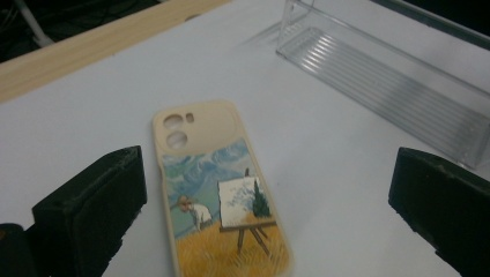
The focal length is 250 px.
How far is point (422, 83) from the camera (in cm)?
31.1
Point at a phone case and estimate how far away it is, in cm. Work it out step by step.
Location: (229, 242)
Endpoints: (164, 201), (265, 185)
Size in the image = sqrt((265 - 164)**2 + (201 - 185)**2) = 102 px
Real size ~ 7.9 cm
Distance from the camera = focal length * real size / size in the image = 250 * 7.9 / 102 = 19.4 cm
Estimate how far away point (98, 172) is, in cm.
6.8
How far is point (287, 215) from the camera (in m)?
0.20
